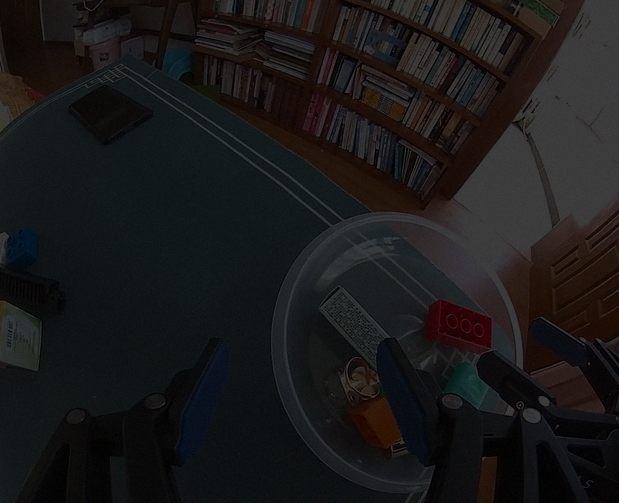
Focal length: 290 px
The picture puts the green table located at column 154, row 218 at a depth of 9 in.
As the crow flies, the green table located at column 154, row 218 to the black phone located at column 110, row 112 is 8 in.
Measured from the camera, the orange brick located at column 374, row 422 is 6 in away.
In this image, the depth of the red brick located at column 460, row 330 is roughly 8 in.
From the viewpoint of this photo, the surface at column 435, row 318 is 9 in away.
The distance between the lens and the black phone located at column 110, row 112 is 12 in.
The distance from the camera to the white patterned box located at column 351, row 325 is 8 in.
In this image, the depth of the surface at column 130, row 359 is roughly 7 in.
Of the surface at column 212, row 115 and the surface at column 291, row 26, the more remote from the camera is the surface at column 291, row 26.
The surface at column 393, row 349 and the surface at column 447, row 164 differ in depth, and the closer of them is the surface at column 393, row 349.
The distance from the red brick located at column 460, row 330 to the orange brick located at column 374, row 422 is 4 in.
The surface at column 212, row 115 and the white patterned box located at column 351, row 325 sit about 12 in from each other.
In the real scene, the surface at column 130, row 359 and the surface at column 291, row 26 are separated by 60 in, point to point.
